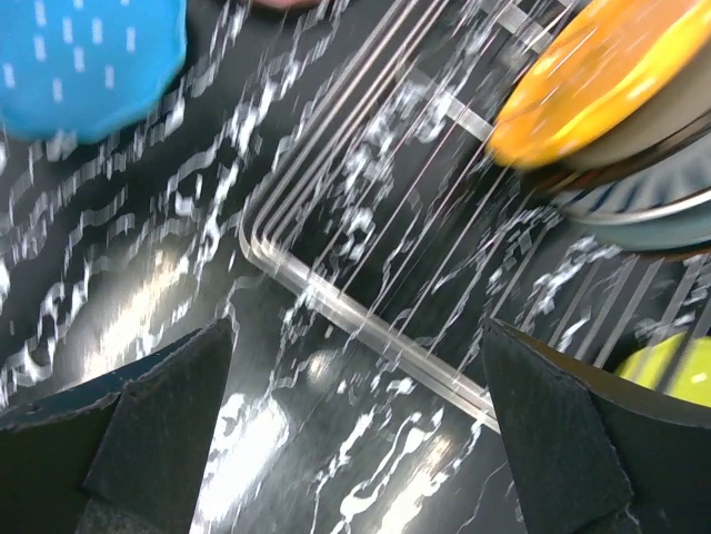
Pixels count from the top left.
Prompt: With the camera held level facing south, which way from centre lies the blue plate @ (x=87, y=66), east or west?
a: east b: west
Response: a: east

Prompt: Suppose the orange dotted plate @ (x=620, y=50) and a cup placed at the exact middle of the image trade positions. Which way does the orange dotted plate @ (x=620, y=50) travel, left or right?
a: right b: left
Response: b: left

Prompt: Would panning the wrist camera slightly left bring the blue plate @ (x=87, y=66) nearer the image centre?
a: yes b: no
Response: a: yes

